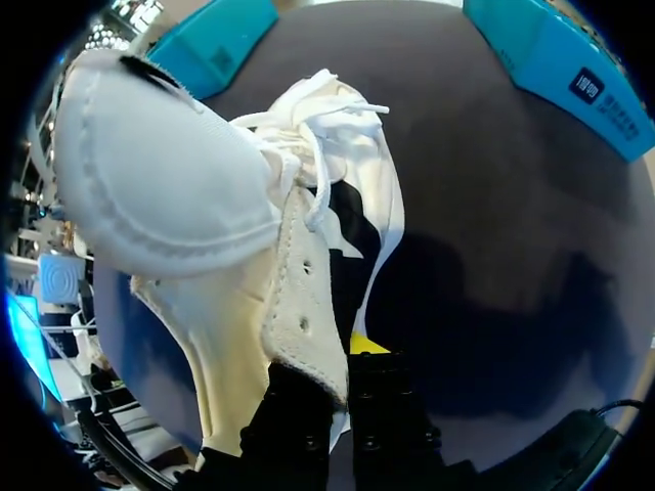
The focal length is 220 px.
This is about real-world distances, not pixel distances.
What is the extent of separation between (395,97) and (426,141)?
61 mm

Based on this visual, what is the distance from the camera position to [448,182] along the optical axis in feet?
0.505

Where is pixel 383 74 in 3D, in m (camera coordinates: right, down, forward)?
(0.046, -0.196, 0.176)

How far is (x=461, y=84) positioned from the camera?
0.514ft

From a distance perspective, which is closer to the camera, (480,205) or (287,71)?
(480,205)

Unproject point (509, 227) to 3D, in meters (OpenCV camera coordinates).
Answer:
(0.140, -0.020, 0.140)

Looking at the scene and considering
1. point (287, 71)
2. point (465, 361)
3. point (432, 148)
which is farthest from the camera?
point (287, 71)

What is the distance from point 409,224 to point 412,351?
9.9 centimetres

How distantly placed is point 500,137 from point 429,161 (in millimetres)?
90

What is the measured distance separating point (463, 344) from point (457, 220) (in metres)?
0.099

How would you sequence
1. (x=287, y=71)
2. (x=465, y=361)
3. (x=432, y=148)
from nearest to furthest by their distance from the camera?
1. (x=465, y=361)
2. (x=432, y=148)
3. (x=287, y=71)

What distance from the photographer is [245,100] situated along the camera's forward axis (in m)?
0.211

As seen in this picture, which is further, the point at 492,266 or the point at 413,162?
the point at 413,162

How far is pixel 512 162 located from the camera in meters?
0.142

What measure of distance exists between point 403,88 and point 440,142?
0.254 feet

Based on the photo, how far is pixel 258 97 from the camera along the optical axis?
0.676 feet

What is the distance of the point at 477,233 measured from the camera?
146 millimetres

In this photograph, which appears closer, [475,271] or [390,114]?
[475,271]

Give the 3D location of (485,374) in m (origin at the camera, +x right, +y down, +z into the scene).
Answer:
(0.123, 0.106, 0.131)

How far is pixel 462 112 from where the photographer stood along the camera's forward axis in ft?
0.509

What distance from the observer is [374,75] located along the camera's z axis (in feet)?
0.583

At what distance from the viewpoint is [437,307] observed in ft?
0.487

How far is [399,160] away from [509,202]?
4.10 inches
